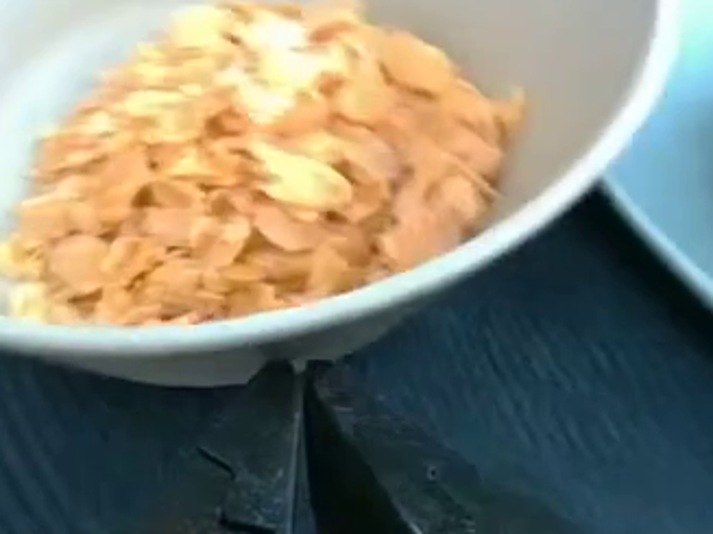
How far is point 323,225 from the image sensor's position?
14.4 centimetres

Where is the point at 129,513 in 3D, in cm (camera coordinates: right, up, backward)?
(-4.5, -4.9, -13.5)

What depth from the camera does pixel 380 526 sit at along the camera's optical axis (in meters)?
0.068

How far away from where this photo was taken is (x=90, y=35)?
0.178 m

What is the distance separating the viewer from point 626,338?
164mm

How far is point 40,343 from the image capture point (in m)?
0.085

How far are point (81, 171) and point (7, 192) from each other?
0.067 ft

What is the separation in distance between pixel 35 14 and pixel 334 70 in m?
0.079

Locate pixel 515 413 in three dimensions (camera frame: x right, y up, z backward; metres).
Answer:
(0.032, -0.030, -0.153)

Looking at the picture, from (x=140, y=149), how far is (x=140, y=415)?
0.058 m

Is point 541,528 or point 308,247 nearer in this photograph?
point 541,528

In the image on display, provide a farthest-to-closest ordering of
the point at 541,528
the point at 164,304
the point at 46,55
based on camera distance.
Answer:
the point at 46,55 > the point at 164,304 > the point at 541,528

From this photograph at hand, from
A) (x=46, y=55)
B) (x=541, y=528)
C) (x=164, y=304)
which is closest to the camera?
(x=541, y=528)

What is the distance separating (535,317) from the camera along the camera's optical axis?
166 millimetres

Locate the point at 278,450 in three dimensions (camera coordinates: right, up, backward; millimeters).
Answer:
(-8, -19, -75)

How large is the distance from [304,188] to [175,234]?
28mm

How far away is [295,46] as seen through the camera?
16.5cm

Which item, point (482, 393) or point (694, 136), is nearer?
point (482, 393)

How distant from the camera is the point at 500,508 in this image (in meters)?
0.066

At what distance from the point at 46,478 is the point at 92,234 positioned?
0.171 ft

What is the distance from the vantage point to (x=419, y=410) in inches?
5.97

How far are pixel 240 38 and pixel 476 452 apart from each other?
10.6 centimetres

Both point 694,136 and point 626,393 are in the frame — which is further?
point 694,136
